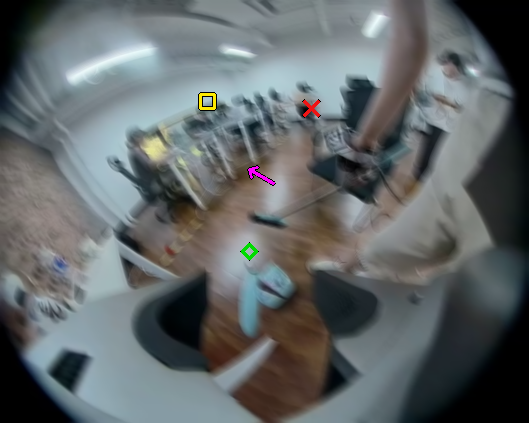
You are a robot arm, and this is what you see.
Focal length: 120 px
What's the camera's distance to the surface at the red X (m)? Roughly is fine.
3.2 metres
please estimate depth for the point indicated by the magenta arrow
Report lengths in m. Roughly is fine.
2.0 metres
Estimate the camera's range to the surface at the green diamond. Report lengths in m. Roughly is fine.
1.0 metres
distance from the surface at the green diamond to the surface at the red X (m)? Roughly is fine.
4.5 metres
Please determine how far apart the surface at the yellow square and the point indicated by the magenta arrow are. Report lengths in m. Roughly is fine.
3.3 metres
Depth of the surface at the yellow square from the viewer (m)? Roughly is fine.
3.1 metres
